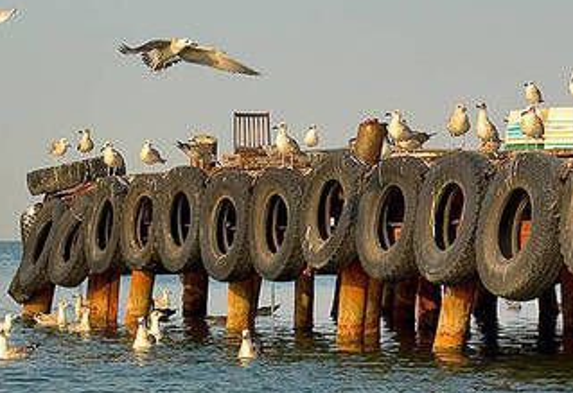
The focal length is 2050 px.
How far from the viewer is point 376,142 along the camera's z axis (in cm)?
4644

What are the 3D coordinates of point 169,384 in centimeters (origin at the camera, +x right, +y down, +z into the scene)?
(-226, 366, 3991)

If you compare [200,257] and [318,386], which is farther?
[200,257]

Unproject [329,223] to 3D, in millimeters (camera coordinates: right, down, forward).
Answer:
(974, 609, 46632)

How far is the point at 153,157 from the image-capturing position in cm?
5860

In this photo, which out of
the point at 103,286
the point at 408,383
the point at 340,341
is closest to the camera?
the point at 408,383

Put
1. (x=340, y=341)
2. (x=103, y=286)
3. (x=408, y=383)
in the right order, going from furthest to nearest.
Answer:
(x=103, y=286), (x=340, y=341), (x=408, y=383)

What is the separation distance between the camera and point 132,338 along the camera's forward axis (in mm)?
51818

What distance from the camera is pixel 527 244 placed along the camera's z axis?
38.7 metres

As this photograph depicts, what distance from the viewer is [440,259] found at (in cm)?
4115

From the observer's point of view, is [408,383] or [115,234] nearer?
[408,383]

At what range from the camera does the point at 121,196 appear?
54.3m

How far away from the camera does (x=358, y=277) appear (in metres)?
45.9

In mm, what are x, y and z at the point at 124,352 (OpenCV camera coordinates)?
(-3739, 3616, 47538)

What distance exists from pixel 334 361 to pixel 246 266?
585 centimetres

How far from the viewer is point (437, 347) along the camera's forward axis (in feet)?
140

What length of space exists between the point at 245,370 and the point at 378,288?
205 inches

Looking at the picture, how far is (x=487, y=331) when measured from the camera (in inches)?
2122

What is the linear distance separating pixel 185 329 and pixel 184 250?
187 inches

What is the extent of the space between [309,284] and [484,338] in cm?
465

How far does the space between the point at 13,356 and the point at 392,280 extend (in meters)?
8.96

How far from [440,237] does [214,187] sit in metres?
8.54
